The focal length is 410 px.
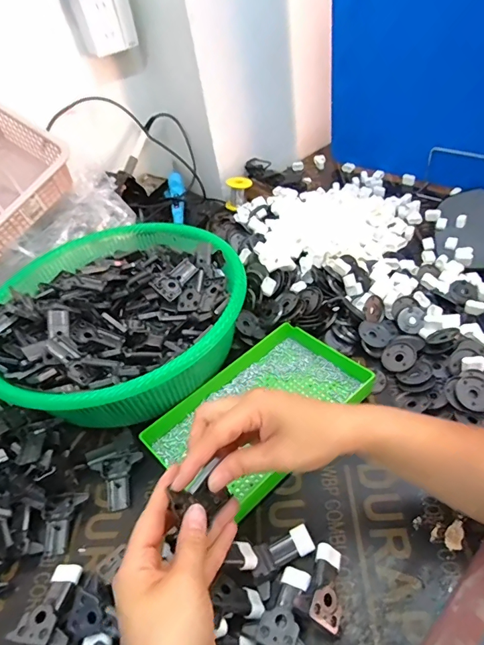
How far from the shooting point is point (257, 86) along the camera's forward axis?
94.5cm

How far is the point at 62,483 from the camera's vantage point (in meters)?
0.465

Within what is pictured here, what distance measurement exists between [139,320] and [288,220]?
1.073 ft

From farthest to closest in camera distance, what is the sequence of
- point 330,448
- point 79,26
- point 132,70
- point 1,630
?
point 132,70 > point 79,26 > point 1,630 > point 330,448

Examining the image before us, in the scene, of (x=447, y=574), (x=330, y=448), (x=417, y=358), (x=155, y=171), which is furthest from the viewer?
(x=155, y=171)

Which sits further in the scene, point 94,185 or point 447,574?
point 94,185

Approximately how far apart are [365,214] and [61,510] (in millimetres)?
649

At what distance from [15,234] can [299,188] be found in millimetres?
508

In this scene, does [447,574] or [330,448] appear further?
[447,574]

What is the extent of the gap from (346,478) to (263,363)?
187 mm

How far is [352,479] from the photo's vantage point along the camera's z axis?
41.5 cm

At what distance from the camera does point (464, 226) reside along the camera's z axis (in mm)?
713

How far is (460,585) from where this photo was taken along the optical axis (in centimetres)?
32.8

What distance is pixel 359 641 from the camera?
31.7 centimetres

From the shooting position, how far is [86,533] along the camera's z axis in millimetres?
427

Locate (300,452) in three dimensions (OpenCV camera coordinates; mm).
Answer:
(42, 93, 282)

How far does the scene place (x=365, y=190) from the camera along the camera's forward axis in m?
0.856

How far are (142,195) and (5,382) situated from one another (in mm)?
578

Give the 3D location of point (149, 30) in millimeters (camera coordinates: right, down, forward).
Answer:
(-167, -535, 821)

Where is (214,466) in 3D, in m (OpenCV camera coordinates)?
(-0.019, 0.107, 0.294)

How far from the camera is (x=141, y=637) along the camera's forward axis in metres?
0.224

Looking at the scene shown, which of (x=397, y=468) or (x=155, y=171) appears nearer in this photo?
(x=397, y=468)

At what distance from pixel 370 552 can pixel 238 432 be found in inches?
8.01
